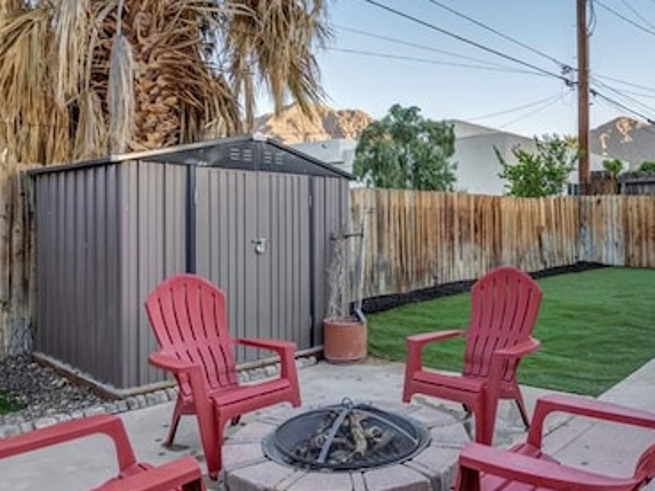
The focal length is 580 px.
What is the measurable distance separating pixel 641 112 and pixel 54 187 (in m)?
19.6

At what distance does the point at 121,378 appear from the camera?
164 inches

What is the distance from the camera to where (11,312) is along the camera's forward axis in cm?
522

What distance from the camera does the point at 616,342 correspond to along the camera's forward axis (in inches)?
219

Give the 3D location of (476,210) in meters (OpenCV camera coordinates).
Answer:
(2.64, -0.61, 10.17)

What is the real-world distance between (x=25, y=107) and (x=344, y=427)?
450cm

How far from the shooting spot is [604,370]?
15.0 feet

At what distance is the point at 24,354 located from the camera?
5294 millimetres

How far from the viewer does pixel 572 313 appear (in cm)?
710

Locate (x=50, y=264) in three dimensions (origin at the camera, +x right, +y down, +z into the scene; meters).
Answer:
(-2.29, 0.17, 5.08)

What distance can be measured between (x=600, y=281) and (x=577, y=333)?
4.76 metres

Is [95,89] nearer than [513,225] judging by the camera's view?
Yes

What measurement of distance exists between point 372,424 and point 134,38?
4.69m

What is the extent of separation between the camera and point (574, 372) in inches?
179

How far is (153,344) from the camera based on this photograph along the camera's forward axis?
4.36 metres

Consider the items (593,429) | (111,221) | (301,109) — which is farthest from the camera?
(301,109)

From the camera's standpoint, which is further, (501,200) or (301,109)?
(501,200)

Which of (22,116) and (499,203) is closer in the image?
(22,116)

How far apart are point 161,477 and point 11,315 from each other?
4.21 meters

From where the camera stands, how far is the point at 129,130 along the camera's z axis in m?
5.52

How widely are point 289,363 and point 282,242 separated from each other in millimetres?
2024

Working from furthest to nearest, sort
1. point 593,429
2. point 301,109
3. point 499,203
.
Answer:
1. point 499,203
2. point 301,109
3. point 593,429

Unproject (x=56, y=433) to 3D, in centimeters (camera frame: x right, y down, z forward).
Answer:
(-87, 61, 194)
